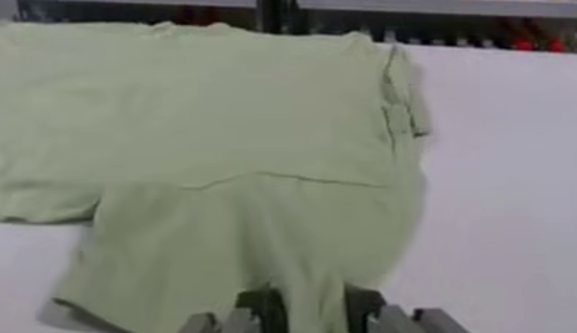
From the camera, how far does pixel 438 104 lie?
46.0cm

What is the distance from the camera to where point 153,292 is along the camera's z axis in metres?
0.244

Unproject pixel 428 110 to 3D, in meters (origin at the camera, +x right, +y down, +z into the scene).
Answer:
(0.129, -0.051, 0.448)

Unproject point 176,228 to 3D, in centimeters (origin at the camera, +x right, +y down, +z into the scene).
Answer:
(-6.4, 3.5, 27.7)

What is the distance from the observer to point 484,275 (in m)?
0.264

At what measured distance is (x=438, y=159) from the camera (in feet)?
1.227

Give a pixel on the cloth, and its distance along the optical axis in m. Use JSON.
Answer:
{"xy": [191, 143], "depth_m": 0.395}

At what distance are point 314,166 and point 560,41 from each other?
121.7cm

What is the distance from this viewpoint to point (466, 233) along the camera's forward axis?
11.62 inches

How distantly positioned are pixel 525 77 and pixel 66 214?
0.464 metres

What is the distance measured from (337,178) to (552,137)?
0.197 m

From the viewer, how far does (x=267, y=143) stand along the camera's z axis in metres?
0.392

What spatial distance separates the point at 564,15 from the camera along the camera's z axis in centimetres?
127.0

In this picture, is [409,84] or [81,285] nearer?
[81,285]

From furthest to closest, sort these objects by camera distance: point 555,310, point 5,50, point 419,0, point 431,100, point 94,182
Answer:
point 419,0 → point 5,50 → point 431,100 → point 94,182 → point 555,310

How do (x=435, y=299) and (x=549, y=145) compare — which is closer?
(x=435, y=299)

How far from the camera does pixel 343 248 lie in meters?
0.281

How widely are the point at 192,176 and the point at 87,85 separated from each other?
0.669 ft
